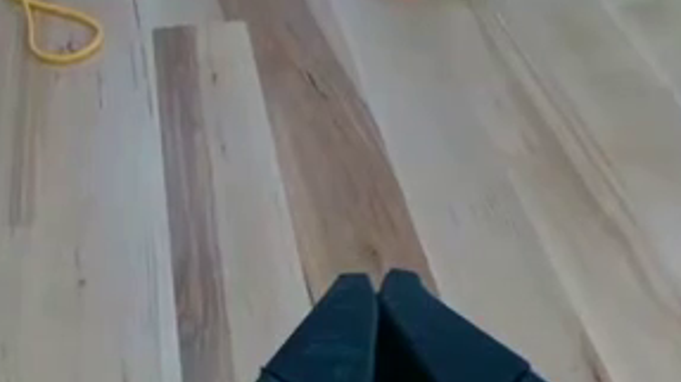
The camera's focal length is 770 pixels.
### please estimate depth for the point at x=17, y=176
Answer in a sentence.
I'd estimate 28.7 centimeters.

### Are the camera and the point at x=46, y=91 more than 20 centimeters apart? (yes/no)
Yes.

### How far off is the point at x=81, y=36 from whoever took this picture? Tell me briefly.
34.8 centimeters from the camera.

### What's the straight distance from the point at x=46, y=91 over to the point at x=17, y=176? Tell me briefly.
5.0 centimeters or so.

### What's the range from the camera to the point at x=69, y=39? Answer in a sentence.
The camera is 34.6 centimeters from the point at x=69, y=39.

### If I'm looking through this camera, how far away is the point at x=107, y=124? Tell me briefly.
About 30.9 centimeters.

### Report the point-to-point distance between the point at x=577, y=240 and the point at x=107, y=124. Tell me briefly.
Approximately 18.8 centimeters.

